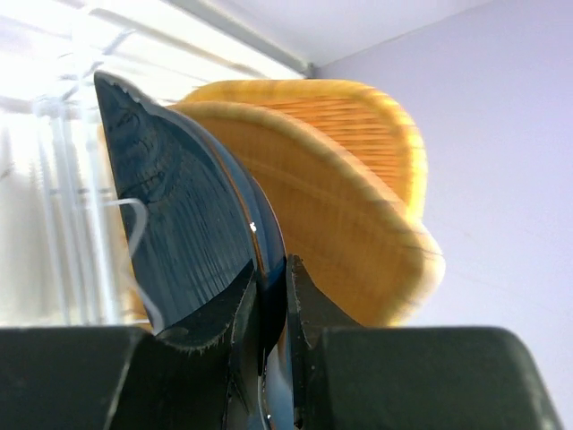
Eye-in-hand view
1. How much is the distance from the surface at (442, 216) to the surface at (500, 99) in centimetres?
17.3
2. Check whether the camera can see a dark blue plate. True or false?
true
